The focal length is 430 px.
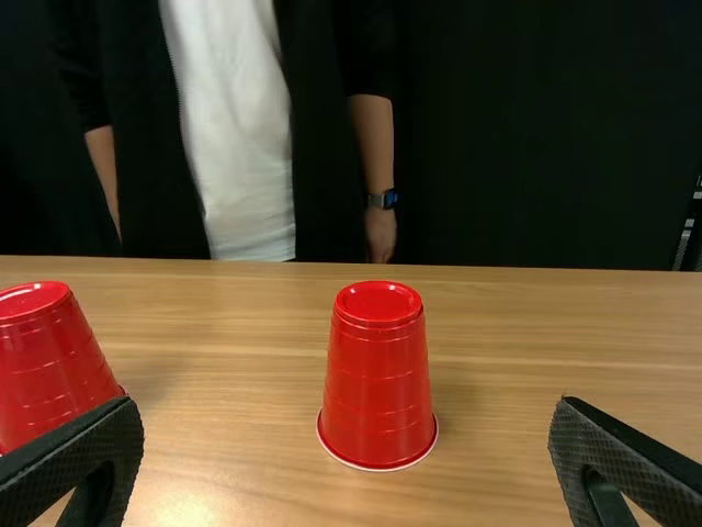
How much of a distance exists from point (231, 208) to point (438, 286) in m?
0.344

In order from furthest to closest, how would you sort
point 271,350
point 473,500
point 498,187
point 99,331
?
point 498,187 > point 99,331 > point 271,350 > point 473,500

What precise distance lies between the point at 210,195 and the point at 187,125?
0.359 feet

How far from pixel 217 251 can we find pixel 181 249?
5.9 cm

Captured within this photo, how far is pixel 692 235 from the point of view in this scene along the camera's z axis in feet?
3.011

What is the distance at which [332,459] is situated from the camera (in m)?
0.317

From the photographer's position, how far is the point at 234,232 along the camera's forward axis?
698 mm

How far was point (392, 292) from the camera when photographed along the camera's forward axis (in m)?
0.313

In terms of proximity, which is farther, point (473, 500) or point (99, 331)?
point (99, 331)

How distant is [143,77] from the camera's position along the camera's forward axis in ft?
1.987

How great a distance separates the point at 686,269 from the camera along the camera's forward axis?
3.107 ft

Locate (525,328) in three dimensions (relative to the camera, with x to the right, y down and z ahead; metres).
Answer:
(0.203, 0.071, 0.473)

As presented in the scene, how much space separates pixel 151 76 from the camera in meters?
0.606

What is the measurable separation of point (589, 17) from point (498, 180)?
1.017ft

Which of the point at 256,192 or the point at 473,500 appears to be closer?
the point at 473,500

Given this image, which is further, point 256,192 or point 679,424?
point 256,192

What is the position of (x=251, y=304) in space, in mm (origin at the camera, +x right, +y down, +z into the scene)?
(-117, 50, 539)

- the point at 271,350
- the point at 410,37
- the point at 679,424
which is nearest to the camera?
the point at 679,424

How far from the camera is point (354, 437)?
30.5cm

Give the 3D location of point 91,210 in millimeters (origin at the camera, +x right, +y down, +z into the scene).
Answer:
(-499, -109, 835)

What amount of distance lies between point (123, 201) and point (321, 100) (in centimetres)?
35.8

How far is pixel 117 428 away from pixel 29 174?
939 mm

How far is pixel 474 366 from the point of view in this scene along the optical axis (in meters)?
0.414
